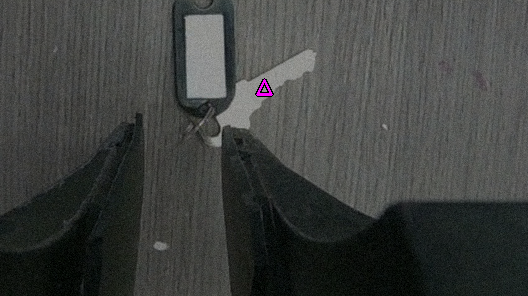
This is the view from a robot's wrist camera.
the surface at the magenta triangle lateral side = Right.
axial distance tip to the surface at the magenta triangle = 3 centimeters.
